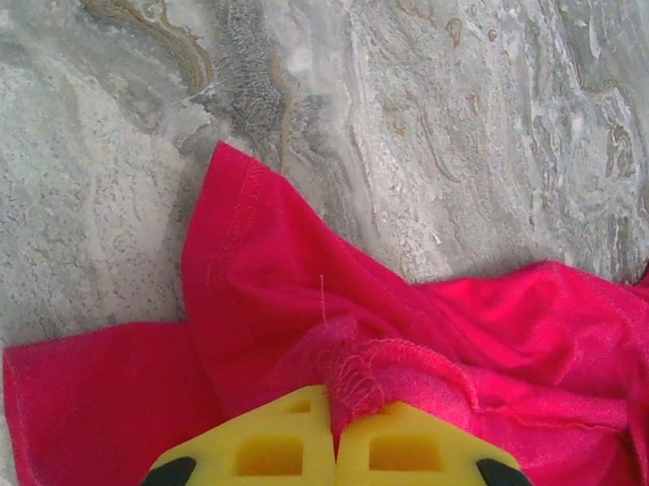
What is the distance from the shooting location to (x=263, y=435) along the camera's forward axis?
7.1 centimetres

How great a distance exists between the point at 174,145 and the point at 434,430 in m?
0.152

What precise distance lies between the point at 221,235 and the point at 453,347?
141 millimetres

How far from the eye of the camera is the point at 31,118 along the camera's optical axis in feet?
0.507

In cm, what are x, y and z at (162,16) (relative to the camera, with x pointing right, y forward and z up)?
(-6.4, 17.5, 8.9)

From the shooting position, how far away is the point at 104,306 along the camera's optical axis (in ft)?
0.557

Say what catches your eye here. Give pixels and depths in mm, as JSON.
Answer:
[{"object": "t-shirt", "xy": [506, 324], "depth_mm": 271}]

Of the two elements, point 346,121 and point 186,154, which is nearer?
point 186,154

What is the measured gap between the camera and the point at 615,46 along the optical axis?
0.357m

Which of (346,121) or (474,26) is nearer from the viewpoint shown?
(346,121)

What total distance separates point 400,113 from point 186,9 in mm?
117

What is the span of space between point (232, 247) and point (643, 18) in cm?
41.8

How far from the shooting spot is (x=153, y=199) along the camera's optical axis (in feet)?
0.581

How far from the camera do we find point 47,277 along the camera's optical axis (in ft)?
0.523

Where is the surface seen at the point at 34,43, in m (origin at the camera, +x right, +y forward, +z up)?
(-0.100, 0.154, 0.069)

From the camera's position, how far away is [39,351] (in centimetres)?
15.7

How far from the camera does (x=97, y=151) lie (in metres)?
0.166
